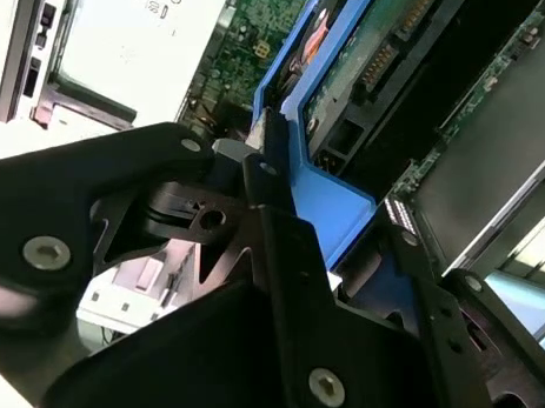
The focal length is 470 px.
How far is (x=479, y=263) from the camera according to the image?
34.5cm

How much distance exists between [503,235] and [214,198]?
29.0 cm

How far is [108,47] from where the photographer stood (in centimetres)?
27.8

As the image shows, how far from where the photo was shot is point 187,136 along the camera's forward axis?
0.361ft

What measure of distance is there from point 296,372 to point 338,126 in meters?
0.081

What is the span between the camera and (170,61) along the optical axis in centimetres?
28.3

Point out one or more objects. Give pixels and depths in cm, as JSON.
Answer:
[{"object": "bare circuit board", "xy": [411, 8], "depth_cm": 11.6}]

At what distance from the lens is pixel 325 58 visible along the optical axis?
0.155 m

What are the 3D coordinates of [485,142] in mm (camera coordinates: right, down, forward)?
(186, -53, 400)

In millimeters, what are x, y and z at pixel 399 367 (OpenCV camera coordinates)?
(23, 29, 83)

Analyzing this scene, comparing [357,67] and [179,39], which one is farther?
[179,39]

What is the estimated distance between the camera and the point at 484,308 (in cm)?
11.0

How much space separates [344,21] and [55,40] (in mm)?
194

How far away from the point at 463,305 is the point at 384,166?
0.143 ft

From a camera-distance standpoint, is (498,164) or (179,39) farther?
(498,164)

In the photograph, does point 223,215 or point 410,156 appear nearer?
point 223,215

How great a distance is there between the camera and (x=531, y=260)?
0.567 m

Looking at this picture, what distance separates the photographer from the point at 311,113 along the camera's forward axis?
15.2 cm
